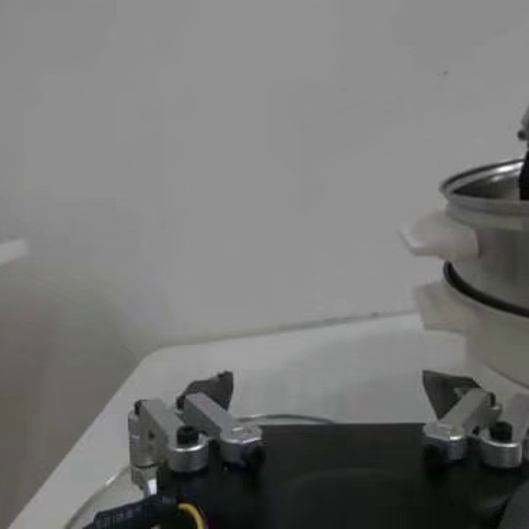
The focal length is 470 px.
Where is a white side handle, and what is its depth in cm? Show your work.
Pixel: (436, 236)
Edges: (401, 236), (476, 236)
Span in pixels = 476 - 401 = 75 px
Real span ~ 5.5 cm
Distance from the camera = focal length * real span / span in pixels = 470 * 5.5 / 75 = 34.5 cm
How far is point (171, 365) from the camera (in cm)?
66.8
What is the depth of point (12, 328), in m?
0.748
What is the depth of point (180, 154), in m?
0.658
